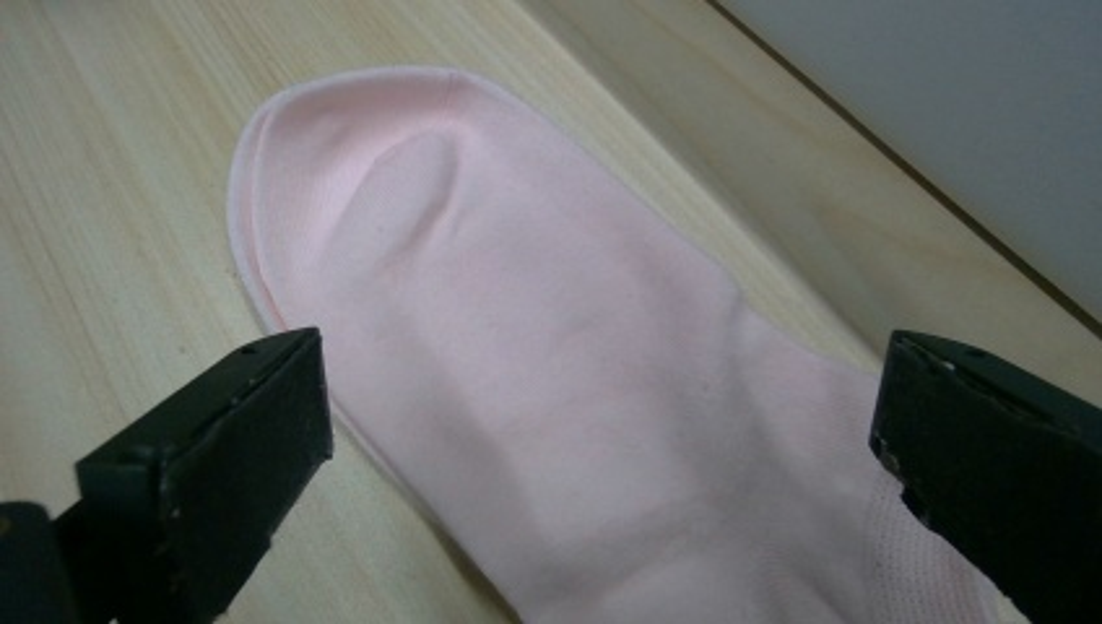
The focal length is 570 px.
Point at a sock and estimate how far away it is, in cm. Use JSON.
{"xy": [573, 391], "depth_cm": 12.8}
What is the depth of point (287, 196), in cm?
14.8
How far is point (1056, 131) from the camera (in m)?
0.105
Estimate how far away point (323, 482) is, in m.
0.123
